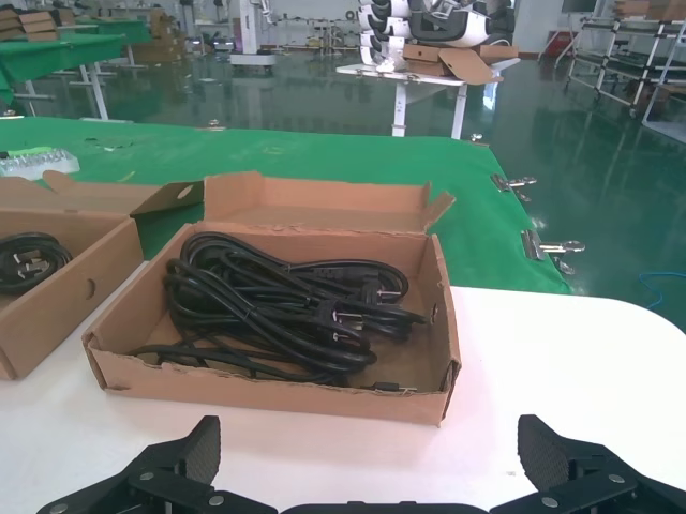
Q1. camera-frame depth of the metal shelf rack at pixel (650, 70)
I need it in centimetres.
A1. 339.2

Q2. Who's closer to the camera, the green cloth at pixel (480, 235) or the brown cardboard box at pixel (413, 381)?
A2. brown cardboard box

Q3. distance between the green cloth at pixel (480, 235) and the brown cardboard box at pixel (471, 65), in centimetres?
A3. 134.0

